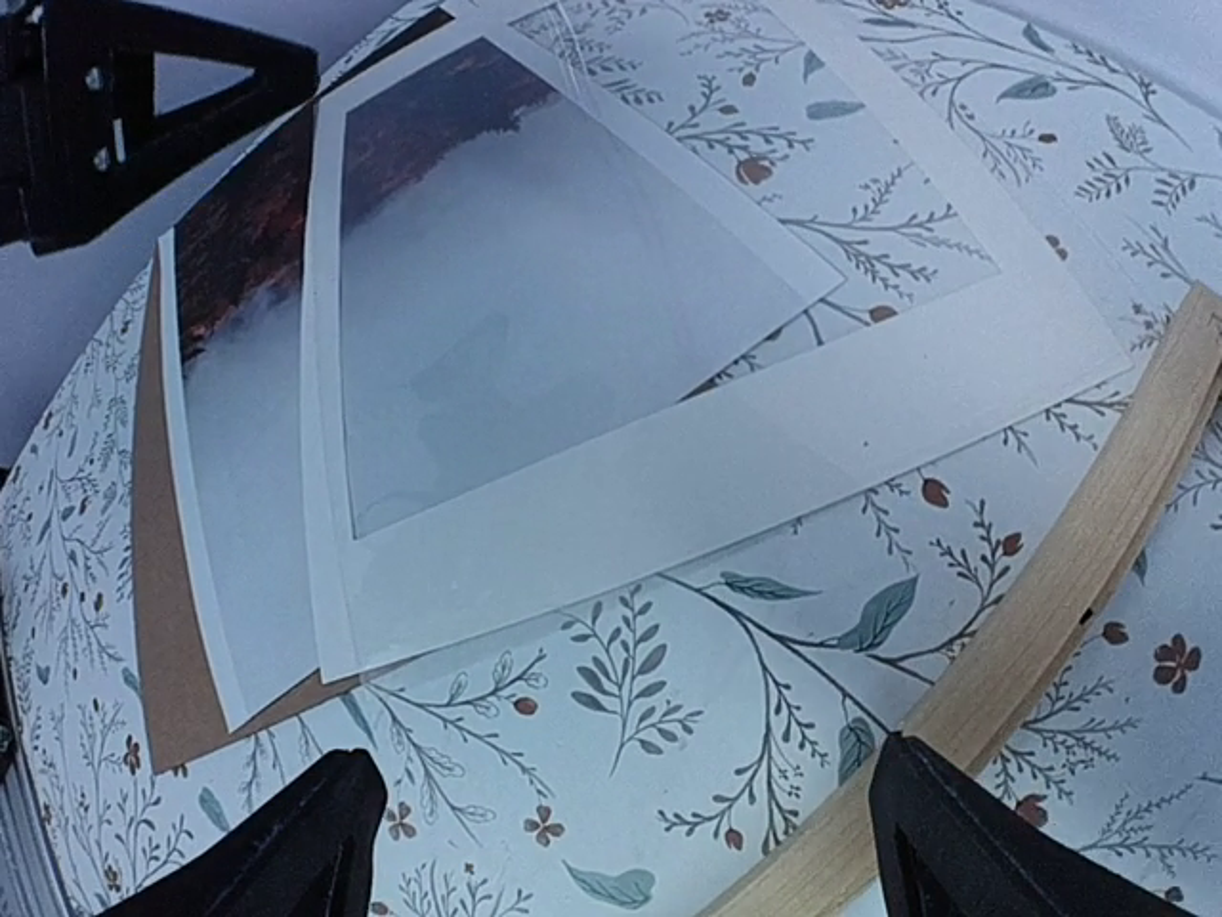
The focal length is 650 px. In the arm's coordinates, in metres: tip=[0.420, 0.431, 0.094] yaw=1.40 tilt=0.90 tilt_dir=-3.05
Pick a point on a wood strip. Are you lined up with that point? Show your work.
Wood strip: pixel (982, 698)
Going straight down, the gripper lands at: (720, 756)
Offset right in the picture: about 0.070 m
Offset up in the picture: about 0.008 m
Picture right, in the arm's axes = (cos(yaw), sin(yaw)) = (cos(1.40), sin(1.40)) = (0.170, 0.985)
Picture up, in the arm's axes = (-sin(yaw), cos(yaw)) = (-0.985, 0.170)
Move = offset right * picture right + offset up * picture up = 0.070 * (0.170, 0.985) + 0.008 * (-0.985, 0.170) = (0.004, 0.070) m
New position = tip + move = (0.420, 0.431) + (0.004, 0.070) = (0.424, 0.501) m
Distance to move = sqrt(0.004^2 + 0.070^2) = 0.070 m
Lined up (within 0.02 m)? 0.070 >= 0.02, so no
